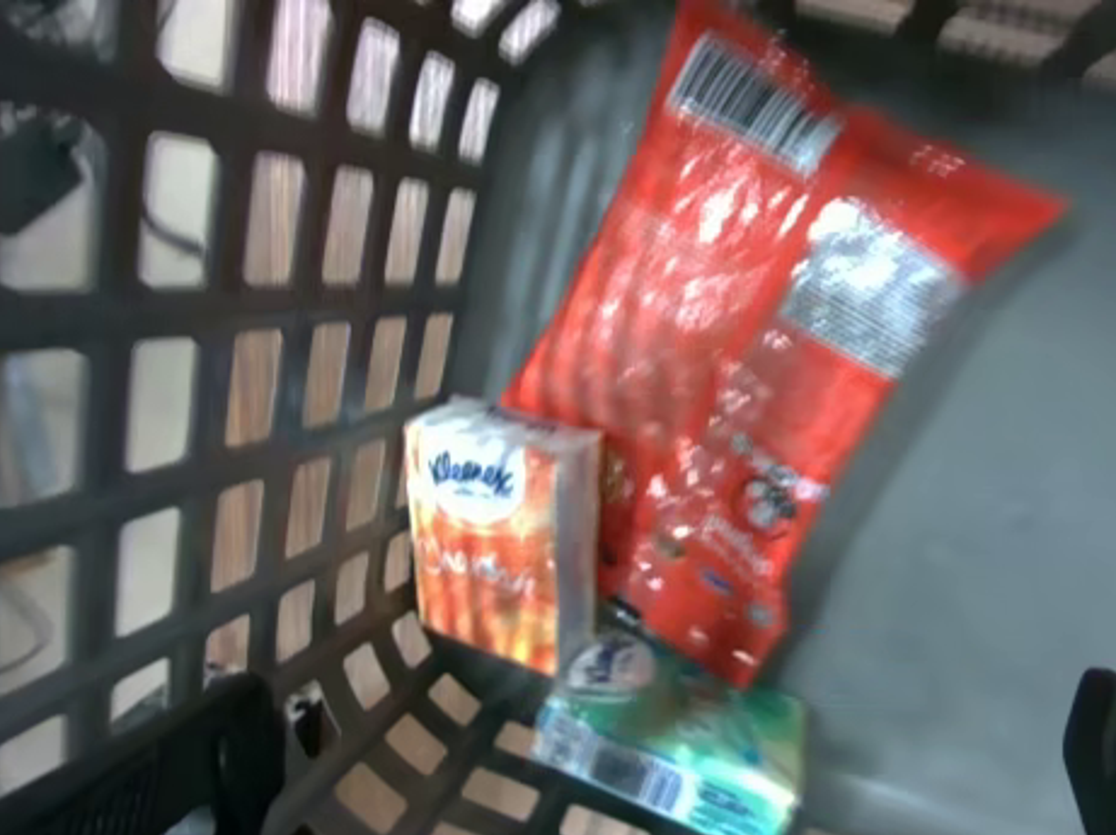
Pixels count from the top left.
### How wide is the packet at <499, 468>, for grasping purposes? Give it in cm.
About 5.5 centimeters.

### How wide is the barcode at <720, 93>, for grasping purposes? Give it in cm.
About 1.6 centimeters.

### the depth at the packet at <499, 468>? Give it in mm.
About 209 millimeters.

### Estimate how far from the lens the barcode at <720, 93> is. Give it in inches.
About 7.6 inches.

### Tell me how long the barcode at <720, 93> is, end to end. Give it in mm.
About 41 millimeters.

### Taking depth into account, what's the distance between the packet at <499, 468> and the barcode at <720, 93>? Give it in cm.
About 11.1 centimeters.

